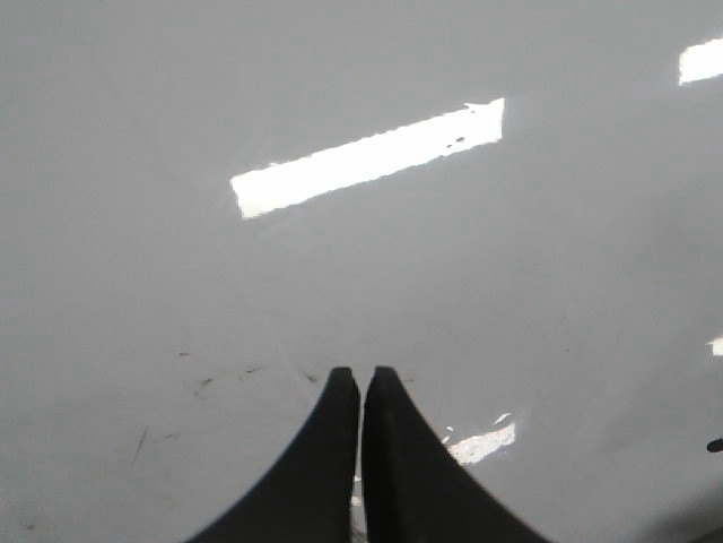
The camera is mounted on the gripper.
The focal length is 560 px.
Report the depth value at the surface at (304, 364). Roughly is fine. Spell it out.

Two hundred eighty-five millimetres.

Which is nearer to us in this shot, the surface at (628, 113) or the surface at (268, 368)?

The surface at (268, 368).

Is the surface at (687, 457) less than 500 millimetres out from the lens? True or false?

True.

Which has more distance from the camera: the surface at (383, 421) or the surface at (255, 70)?

The surface at (255, 70).

If you stretched a string from the surface at (255, 70) straight to the surface at (343, 335), how long would it be? Roughly is fine. Spell it out.

One hundred seventy-two millimetres.

The surface at (343, 335) is how far from the camera? Roughly is fine. Spell it out.

Two hundred ninety-three millimetres.

how far apart the surface at (383, 421) and the surface at (268, 368)
Roughly is fine. Spell it out.

Two hundred one millimetres.

